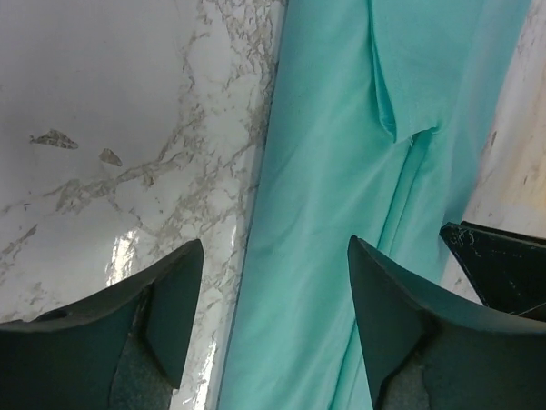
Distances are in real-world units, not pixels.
The vector from point (104, 119) to point (74, 248) has a length of 5.5 cm.
The vector from point (145, 330) to point (204, 377) has a length of 14.8 cm.
The vector from point (447, 194) to point (201, 171) has a length of 21.7 cm.
Looking at point (145, 330) and point (447, 194), the camera sits closer to point (145, 330).
The depth of point (544, 126) is 40.3 cm.
In camera coordinates, point (104, 119) has a depth of 13.8 cm.
